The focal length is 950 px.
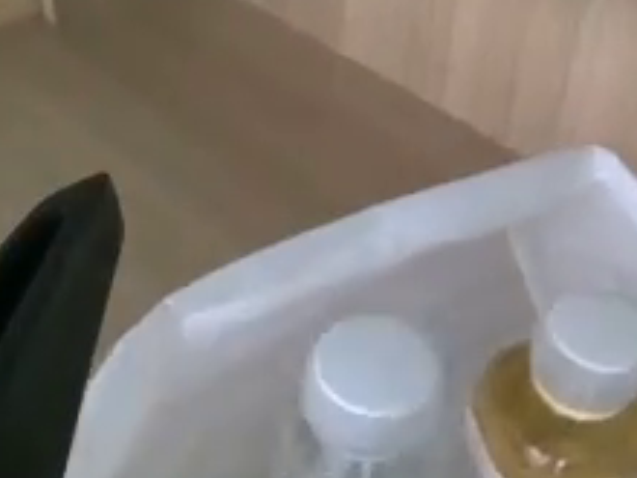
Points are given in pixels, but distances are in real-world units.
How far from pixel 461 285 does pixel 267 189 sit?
9.59 inches

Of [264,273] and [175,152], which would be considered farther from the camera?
[175,152]

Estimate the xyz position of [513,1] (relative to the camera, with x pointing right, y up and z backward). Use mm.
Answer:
(131, 158, -619)

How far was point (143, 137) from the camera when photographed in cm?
70.0

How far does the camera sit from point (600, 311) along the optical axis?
31.1cm

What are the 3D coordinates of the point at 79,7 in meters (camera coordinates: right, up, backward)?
(-0.191, 0.189, -0.791)

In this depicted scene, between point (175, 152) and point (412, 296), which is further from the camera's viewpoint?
point (175, 152)

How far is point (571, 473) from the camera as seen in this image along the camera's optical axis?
0.313m

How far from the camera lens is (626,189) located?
0.456 meters

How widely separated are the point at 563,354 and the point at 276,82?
505 mm

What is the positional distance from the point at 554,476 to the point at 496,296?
0.506ft

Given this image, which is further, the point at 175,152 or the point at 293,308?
the point at 175,152

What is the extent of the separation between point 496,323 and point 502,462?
0.507 ft

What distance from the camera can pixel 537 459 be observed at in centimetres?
31.5

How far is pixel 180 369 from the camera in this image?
398 mm

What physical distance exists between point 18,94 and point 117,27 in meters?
0.124

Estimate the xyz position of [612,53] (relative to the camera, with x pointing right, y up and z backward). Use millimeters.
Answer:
(184, 116, -575)

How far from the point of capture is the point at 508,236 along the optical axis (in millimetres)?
446

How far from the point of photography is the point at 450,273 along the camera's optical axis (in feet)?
1.438

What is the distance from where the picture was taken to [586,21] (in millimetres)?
581

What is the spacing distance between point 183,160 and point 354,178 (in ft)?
0.397
